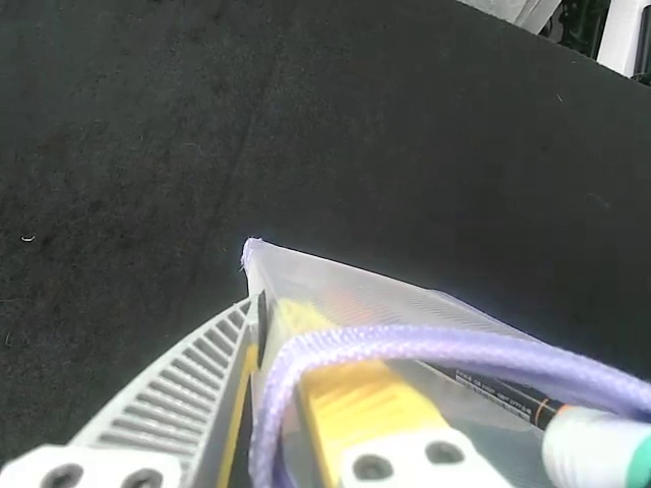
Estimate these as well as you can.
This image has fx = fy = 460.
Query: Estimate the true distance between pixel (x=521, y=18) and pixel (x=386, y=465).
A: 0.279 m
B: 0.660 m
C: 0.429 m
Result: A
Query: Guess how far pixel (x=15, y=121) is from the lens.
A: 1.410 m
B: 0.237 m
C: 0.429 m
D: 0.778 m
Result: B
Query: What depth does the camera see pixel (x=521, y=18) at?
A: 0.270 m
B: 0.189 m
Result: A
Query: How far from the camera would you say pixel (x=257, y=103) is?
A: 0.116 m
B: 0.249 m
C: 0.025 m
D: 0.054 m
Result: B
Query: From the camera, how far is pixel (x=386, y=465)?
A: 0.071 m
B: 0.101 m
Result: A
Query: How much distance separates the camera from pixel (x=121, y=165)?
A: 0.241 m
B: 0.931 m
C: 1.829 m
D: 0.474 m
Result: A
